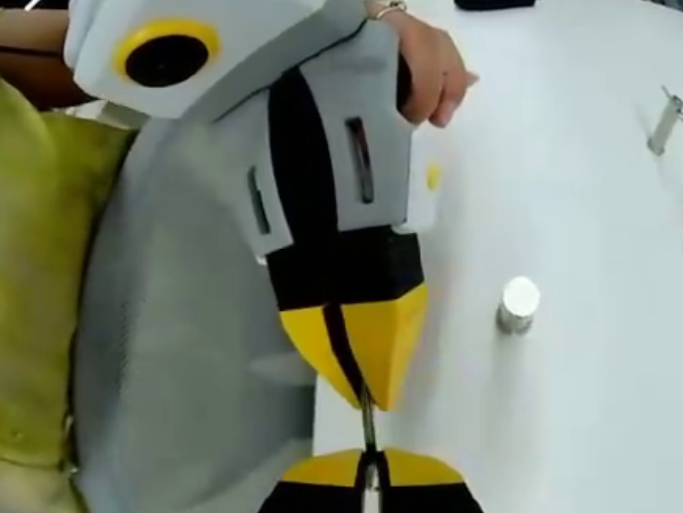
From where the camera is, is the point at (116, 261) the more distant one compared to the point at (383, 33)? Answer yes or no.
Yes
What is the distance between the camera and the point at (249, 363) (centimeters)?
24.0
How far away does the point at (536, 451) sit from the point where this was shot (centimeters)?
15.6
